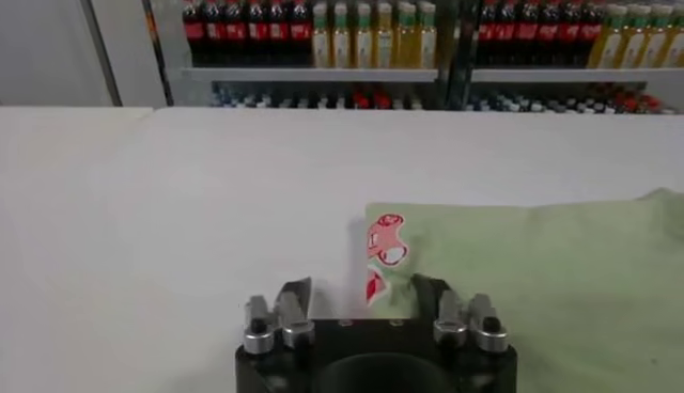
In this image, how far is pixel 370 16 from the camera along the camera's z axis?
1.172 meters

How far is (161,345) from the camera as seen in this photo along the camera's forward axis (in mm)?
213

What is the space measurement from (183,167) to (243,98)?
1.096 m

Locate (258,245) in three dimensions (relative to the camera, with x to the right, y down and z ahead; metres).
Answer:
(-0.070, 0.036, 0.294)

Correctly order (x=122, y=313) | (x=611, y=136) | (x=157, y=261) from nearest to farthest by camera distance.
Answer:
(x=122, y=313)
(x=157, y=261)
(x=611, y=136)

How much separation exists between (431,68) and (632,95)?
84.1 cm

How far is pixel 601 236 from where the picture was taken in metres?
0.304

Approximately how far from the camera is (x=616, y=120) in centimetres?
54.9

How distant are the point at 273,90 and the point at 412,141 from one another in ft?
3.749

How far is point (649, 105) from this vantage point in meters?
1.287

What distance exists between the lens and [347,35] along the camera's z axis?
1.188 meters

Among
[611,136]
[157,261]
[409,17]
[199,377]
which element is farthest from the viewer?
[409,17]

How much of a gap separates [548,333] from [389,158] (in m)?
0.261

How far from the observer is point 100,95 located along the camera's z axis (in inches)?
74.88

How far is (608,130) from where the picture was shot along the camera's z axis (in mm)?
514

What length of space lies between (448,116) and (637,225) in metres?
0.306

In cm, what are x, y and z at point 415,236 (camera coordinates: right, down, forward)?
(6.2, 2.9, 30.2)

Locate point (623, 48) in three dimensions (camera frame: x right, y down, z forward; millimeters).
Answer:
(961, -524, 1194)

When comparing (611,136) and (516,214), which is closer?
(516,214)

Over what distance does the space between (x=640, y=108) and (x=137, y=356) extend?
169.6 centimetres

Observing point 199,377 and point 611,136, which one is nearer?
point 199,377

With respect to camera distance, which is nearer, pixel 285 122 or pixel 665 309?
pixel 665 309

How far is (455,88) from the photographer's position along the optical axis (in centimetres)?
116.9
